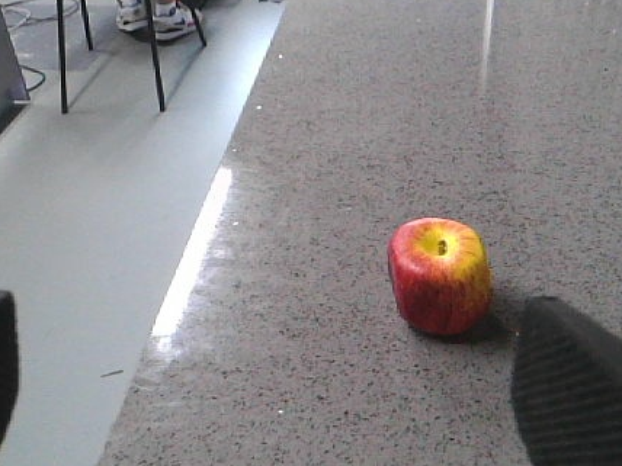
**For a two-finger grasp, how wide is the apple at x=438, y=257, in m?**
0.061m

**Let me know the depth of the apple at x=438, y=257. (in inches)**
18.0in

